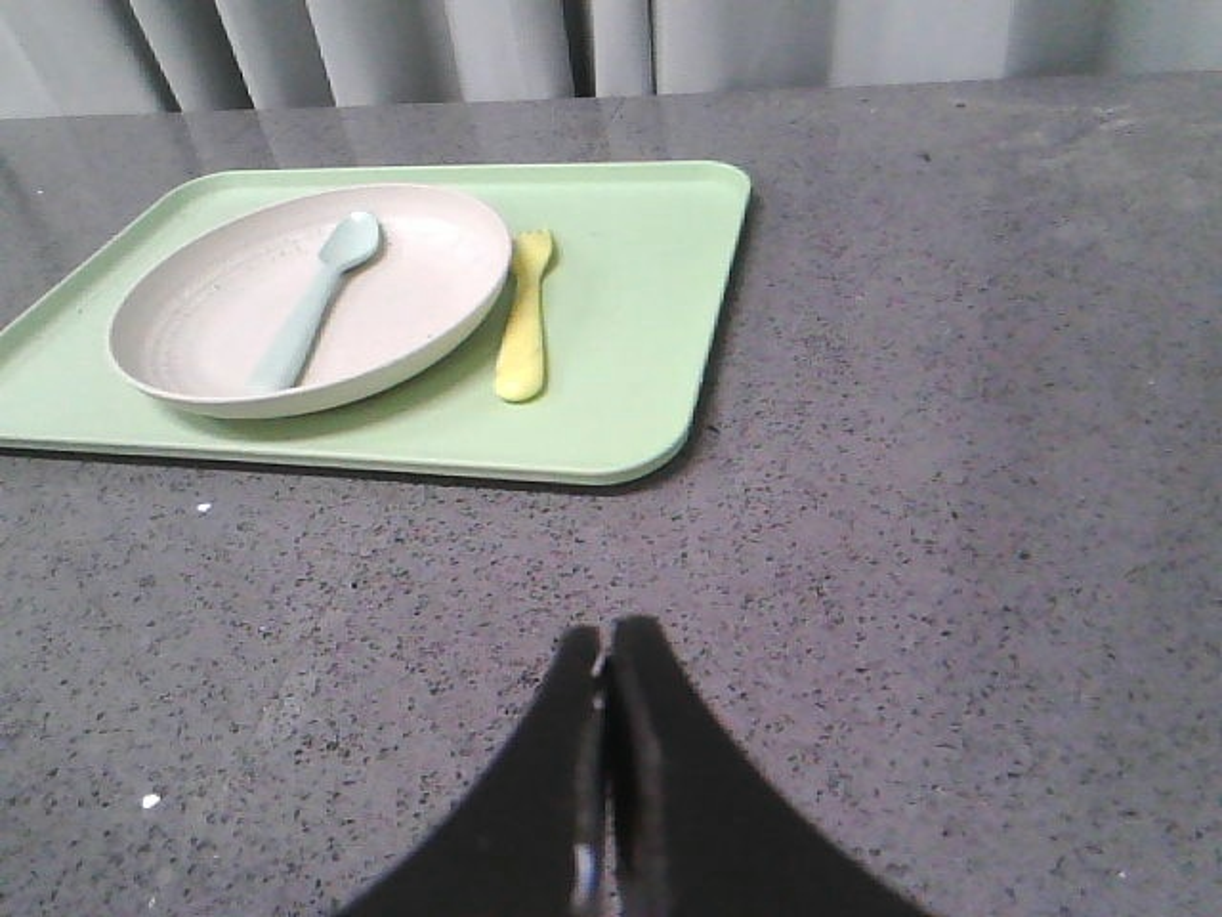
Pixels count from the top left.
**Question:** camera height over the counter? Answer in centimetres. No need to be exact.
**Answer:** It's 25 cm up.

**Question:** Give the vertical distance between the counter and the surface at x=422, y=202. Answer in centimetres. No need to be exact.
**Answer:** It's 2 cm up.

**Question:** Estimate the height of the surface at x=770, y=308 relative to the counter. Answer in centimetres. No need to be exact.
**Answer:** Its height is 0 cm.

